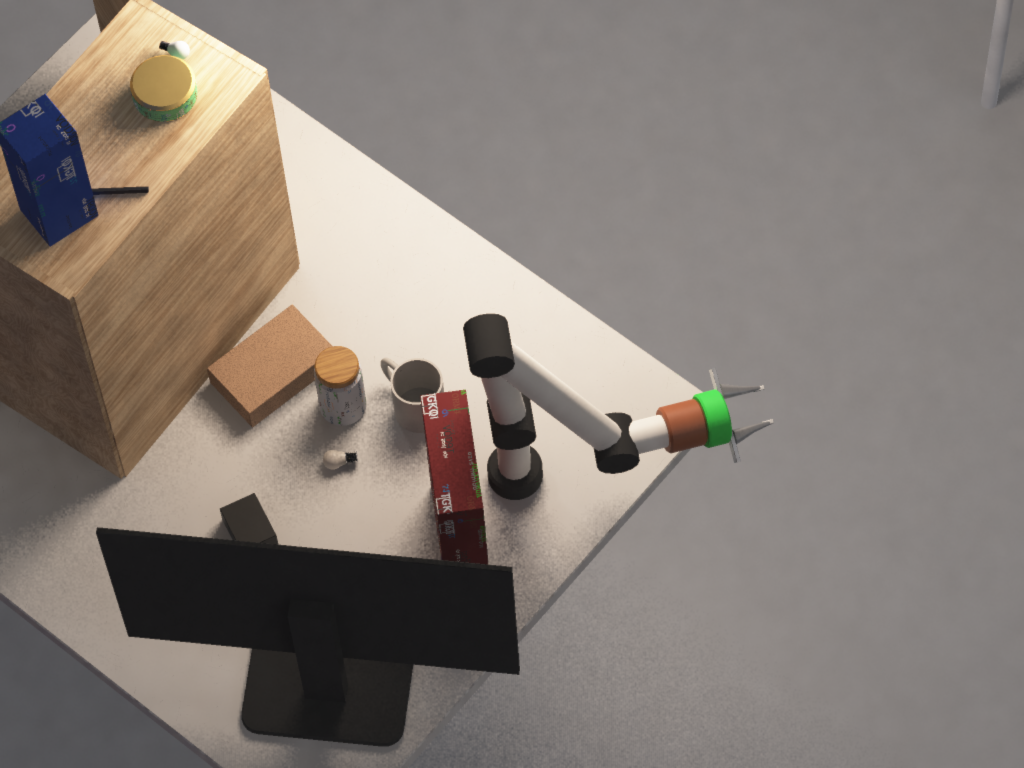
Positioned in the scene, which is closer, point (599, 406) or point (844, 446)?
point (599, 406)

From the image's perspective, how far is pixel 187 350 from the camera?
4960 millimetres

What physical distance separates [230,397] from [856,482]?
1374 mm

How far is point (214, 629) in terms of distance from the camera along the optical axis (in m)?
4.730

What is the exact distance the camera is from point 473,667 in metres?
4.739

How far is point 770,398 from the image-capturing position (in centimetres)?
607.4

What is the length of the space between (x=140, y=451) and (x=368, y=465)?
31.7 cm

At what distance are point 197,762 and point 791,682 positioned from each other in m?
0.968

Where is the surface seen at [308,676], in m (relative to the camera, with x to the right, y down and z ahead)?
(-0.269, 0.387, 4.765)

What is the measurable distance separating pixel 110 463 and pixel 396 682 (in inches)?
20.25

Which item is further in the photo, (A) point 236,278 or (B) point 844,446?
(B) point 844,446

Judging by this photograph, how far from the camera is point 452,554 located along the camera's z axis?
4.775 metres

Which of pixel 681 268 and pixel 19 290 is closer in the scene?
pixel 19 290

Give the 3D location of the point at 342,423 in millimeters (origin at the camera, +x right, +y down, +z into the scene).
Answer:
(-236, 55, 5023)

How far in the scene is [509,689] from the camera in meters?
5.843

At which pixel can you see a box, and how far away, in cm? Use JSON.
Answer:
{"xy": [454, 477], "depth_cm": 468.6}

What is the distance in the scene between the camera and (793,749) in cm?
577.9

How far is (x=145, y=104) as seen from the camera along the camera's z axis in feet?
15.240
